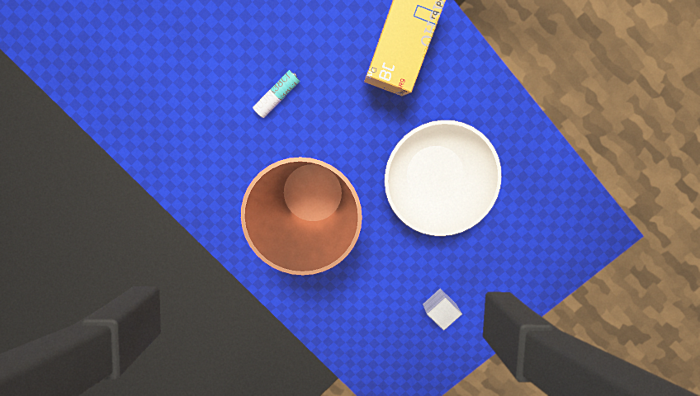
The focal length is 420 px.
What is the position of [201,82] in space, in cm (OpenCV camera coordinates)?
(-14.3, -11.2, 40.0)

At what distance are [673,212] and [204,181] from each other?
1507 mm

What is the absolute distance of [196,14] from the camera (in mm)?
389

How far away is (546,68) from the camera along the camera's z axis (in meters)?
1.253

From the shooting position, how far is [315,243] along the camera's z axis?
37.0cm

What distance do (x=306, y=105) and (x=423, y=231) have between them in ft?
0.543

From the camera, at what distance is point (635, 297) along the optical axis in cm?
139.6

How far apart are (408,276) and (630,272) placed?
129.0 centimetres

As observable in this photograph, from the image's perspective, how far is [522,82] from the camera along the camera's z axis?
126.1 centimetres

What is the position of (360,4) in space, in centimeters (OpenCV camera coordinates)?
(1.0, -18.1, 38.8)

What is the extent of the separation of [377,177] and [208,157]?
170 mm

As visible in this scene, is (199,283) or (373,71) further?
(199,283)

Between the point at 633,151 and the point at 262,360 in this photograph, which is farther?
the point at 633,151

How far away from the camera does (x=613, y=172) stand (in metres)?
1.315

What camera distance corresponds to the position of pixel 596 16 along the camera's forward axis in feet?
4.024

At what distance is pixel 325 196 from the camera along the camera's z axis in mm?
418
